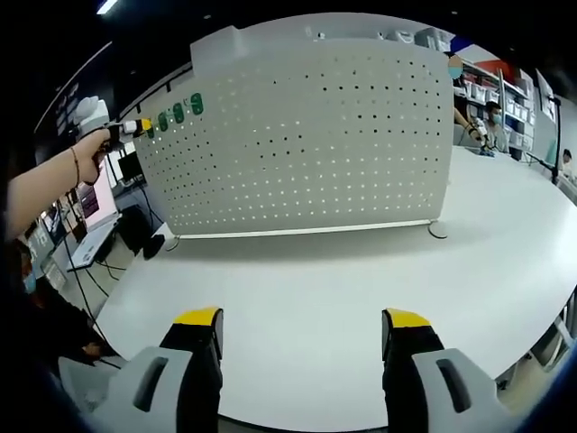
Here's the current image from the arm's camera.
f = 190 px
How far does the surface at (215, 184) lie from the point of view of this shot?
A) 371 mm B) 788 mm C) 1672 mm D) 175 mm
A)
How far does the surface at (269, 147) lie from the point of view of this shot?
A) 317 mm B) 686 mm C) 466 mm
A)
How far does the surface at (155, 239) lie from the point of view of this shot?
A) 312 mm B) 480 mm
B)
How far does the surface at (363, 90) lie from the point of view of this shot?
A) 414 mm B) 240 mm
B)
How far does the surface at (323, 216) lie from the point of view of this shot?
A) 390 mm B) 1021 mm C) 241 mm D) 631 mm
A)
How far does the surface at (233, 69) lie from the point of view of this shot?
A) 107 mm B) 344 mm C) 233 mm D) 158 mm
C)
